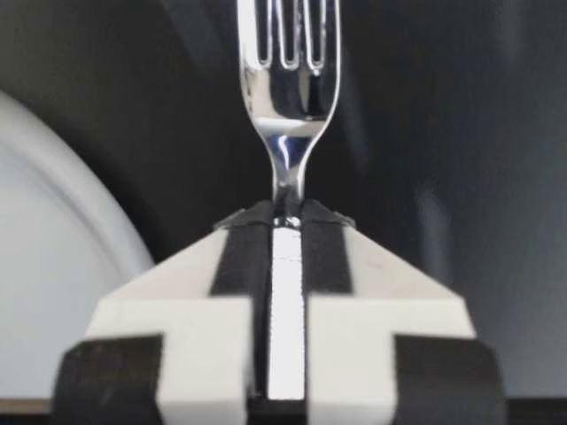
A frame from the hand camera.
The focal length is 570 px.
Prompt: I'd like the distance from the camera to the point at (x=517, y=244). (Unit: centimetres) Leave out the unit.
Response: 29.1

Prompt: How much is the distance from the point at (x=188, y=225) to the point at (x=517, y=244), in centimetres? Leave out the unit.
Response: 18.0

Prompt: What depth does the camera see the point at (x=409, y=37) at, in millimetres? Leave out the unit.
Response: 295

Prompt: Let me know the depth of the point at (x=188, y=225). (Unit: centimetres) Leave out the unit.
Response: 32.8

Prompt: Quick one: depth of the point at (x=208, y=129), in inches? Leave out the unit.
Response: 12.6

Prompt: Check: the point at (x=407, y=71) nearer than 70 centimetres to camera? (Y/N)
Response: Y

